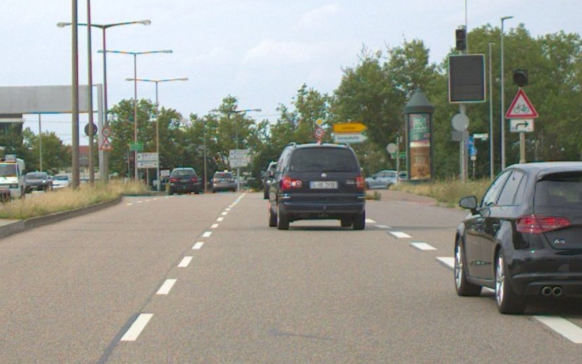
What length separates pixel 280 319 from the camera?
2135 cm

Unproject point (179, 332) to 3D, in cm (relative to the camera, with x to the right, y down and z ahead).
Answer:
(-93, 124, 1951)

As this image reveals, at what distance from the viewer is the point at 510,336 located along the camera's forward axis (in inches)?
758

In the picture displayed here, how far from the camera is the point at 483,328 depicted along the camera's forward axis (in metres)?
20.2

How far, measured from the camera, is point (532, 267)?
21.3m

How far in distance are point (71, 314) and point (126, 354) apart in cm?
413

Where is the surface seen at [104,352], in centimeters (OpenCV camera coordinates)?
(-139, 127, 1751)

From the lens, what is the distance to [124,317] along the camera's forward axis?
69.9ft

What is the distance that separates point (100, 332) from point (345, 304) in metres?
4.34

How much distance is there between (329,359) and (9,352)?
2.40 m

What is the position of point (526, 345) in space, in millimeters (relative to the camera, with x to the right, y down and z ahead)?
(1862, 1281, 18647)

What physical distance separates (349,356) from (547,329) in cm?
333

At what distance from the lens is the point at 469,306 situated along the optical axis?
23112 mm

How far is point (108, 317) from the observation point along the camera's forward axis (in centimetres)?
2127

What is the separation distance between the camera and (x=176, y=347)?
18.1 metres

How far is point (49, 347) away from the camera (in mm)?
18053
